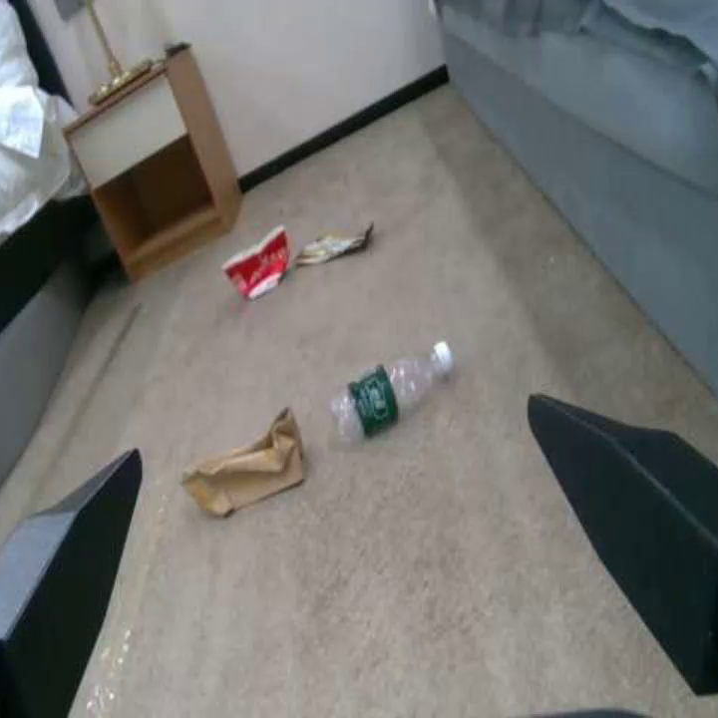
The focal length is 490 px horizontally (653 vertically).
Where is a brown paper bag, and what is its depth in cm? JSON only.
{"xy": [237, 480], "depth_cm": 67.8}
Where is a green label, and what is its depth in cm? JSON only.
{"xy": [373, 395], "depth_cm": 64.6}
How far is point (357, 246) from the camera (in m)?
1.098
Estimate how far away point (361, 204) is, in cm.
126.3
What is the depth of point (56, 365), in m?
1.365
